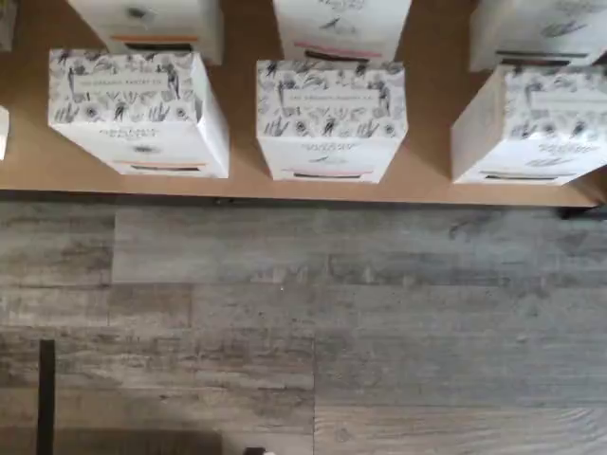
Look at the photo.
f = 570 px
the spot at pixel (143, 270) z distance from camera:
0.70 meters
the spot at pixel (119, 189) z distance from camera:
0.64 meters
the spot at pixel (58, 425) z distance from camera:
0.67 meters
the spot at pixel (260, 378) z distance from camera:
0.68 meters
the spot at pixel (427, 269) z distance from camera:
0.70 meters
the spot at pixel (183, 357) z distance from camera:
0.68 meters
